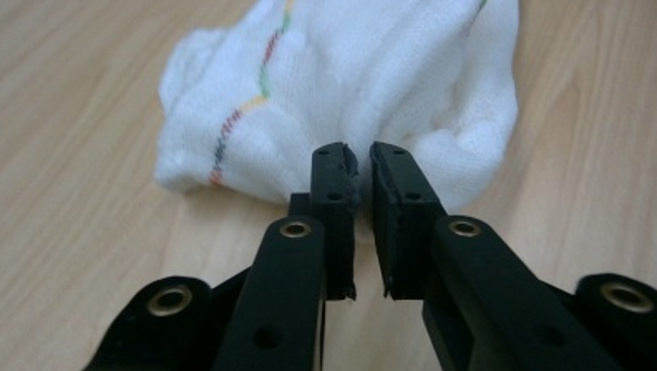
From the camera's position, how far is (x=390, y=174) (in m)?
0.091

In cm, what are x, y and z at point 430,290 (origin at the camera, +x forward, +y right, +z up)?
(8.2, 2.3, -2.4)

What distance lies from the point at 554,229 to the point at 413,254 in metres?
0.086

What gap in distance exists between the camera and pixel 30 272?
0.152 metres

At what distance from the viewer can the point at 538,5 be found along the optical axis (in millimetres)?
189

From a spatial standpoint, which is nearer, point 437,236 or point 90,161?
point 437,236

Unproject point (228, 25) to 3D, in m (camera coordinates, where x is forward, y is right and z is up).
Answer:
(0.209, -0.058, 0.094)

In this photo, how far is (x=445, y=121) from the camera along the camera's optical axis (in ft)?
0.423

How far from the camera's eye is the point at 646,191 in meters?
0.139

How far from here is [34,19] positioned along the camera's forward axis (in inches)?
9.13

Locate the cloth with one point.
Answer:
(347, 77)

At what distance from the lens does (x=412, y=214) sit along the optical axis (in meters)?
0.080

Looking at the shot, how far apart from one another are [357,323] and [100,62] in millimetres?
203

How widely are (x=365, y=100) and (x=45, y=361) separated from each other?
15.2 cm

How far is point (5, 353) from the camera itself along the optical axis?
138mm

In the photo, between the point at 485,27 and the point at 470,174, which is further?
the point at 485,27

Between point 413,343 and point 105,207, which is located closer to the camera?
point 413,343

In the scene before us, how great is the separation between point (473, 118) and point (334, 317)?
0.087 metres
